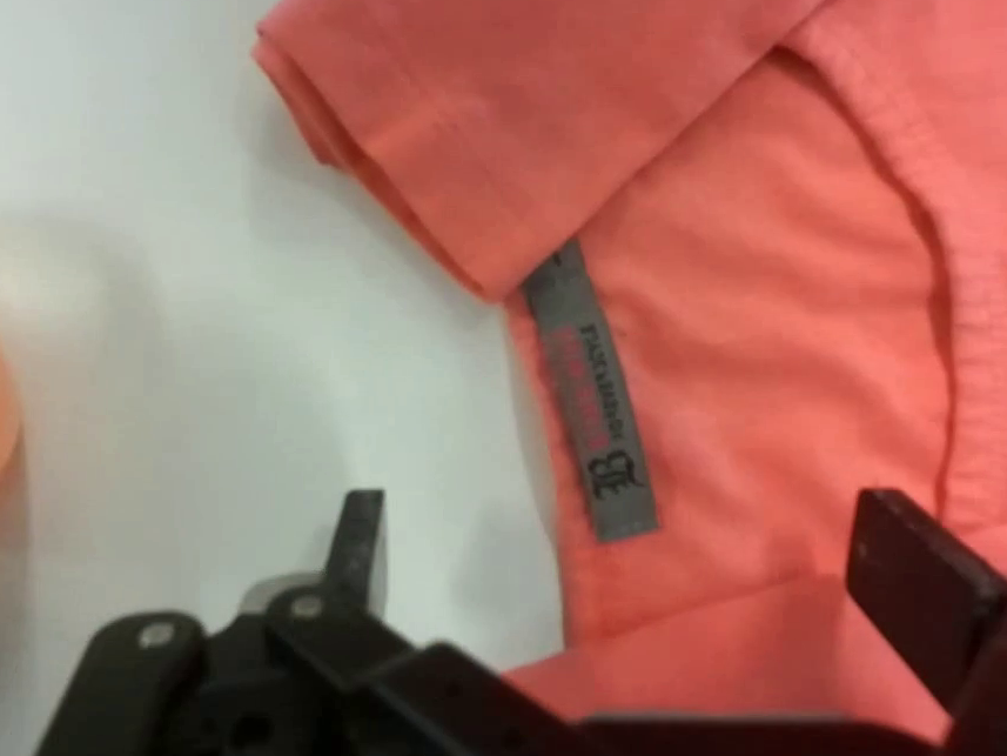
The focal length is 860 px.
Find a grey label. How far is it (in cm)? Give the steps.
Location: (588, 378)
Opposite edges: (551, 257), (633, 535)
Span in pixels = √((633 - 551)² + (535 - 257)²) = 290 px
Physical span ≈ 5.9 cm
Distance = focal length × physical span / span in pixels = 860 × 5.9 / 290 = 17.5 cm
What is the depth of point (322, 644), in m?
0.108
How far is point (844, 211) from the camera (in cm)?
17.7
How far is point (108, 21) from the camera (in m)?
0.180
